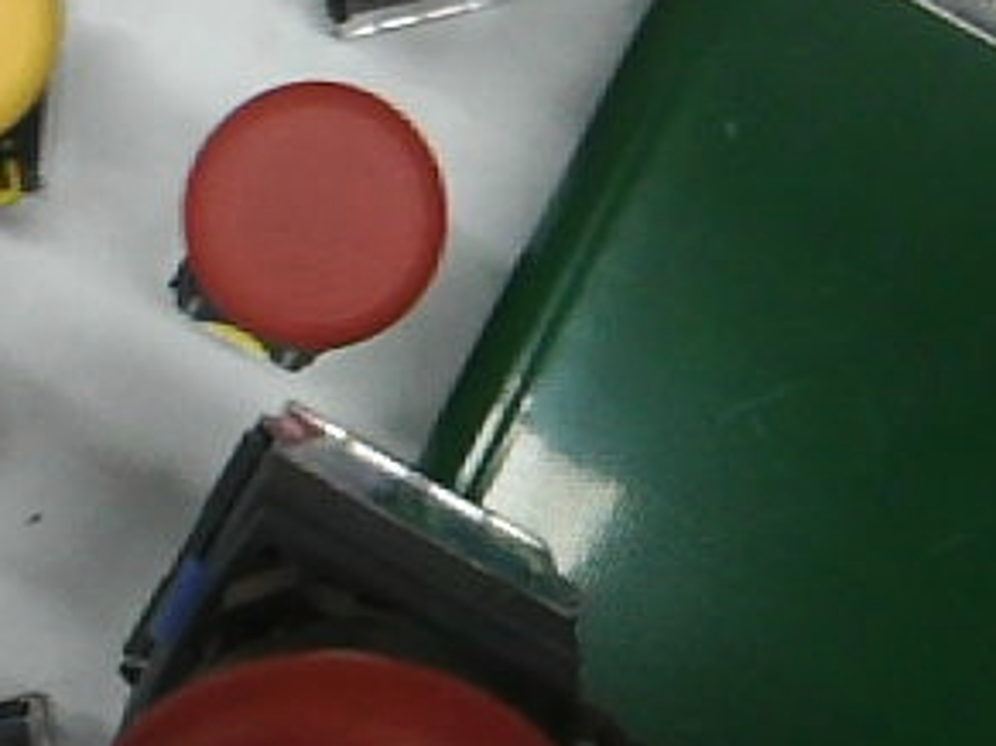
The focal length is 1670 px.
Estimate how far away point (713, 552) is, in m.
0.25
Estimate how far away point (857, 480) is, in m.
0.26
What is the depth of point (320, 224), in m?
0.24
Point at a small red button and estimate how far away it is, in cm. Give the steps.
Location: (313, 200)
Opposite edges: (296, 83), (334, 348)
Apparent span = √((334 − 296)² + (348 − 83)²) = 268 px
Physical span ≈ 3.8 cm
Distance = focal length × physical span ÷ apparent span = 1670 × 3.8 ÷ 268 = 23.7 cm
